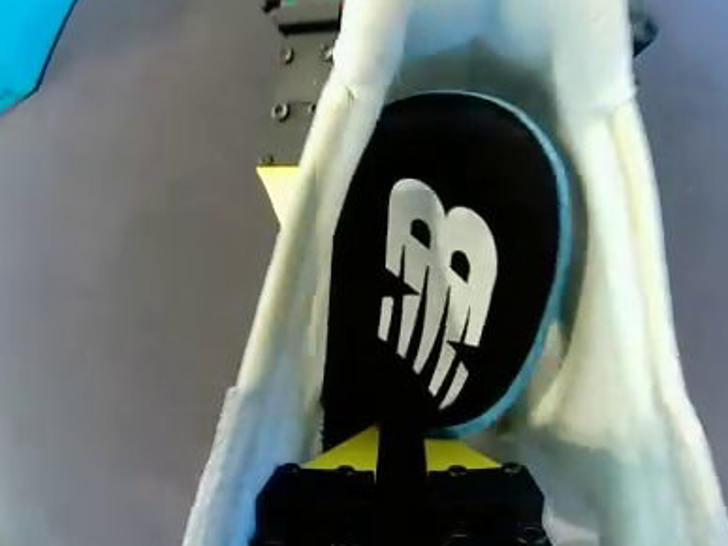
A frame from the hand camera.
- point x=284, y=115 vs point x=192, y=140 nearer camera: Point x=284, y=115
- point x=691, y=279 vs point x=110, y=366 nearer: Point x=691, y=279
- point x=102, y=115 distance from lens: 185 millimeters
